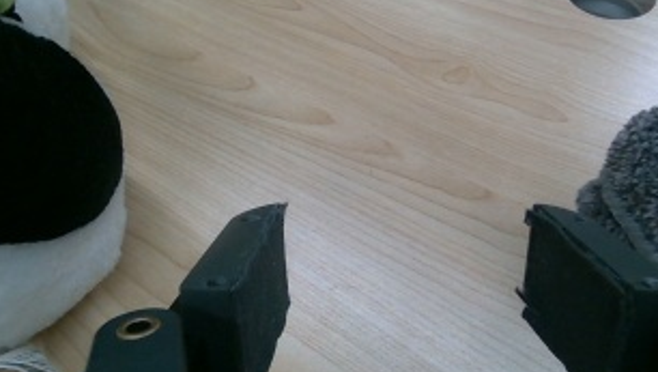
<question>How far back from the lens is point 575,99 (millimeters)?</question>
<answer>219 mm.</answer>
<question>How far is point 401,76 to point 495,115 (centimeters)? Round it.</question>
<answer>5 cm.</answer>
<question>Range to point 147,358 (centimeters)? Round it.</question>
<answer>6 cm.</answer>
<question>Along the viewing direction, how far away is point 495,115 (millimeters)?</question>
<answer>220 mm.</answer>
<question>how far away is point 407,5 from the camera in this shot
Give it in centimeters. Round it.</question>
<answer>27 cm.</answer>
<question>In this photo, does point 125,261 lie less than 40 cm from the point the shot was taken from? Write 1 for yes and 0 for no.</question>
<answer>1</answer>
